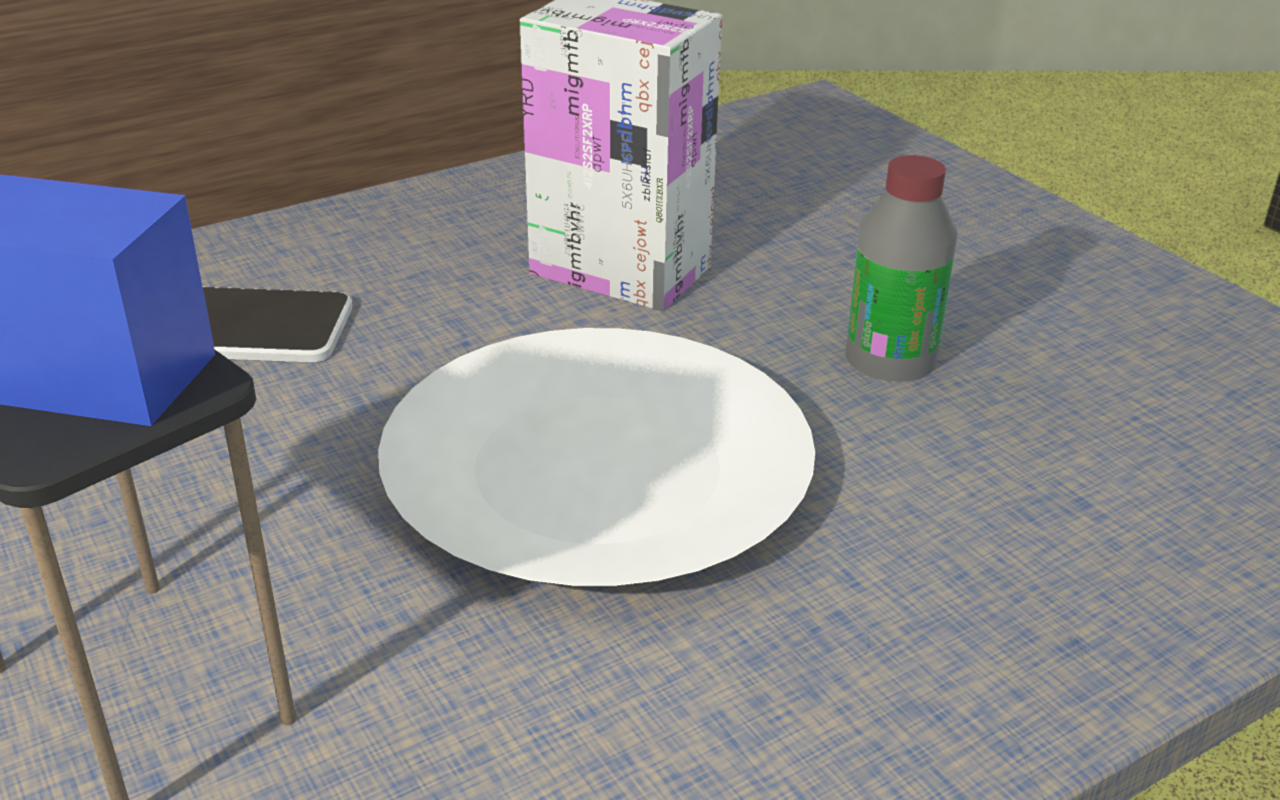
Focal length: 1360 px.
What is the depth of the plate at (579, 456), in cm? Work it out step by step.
Actual size ≈ 21.3 cm
Opposite edges: (379, 456), (814, 456)
Apparent size = 814 − 379 = 435 px
Depth = focal length × actual size / apparent size = 1360 × 21.3 / 435 = 66.6 cm
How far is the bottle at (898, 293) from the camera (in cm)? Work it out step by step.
Actual size ≈ 12.5 cm
Opposite edges: (886, 380), (919, 156)
Apparent size = √((919 − 886)² + (380 − 156)²) = 226 px
Depth = focal length × actual size / apparent size = 1360 × 12.5 / 226 = 75.2 cm
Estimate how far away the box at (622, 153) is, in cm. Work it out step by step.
Actual size ≈ 11.3 cm
Opposite edges: (525, 149), (715, 158)
Apparent size = √((715 − 525)² + (158 − 149)²) = 190 px
Depth = focal length × actual size / apparent size = 1360 × 11.3 / 190 = 80.9 cm
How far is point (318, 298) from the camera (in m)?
0.81
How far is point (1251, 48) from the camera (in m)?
3.64
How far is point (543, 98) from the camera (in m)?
0.78
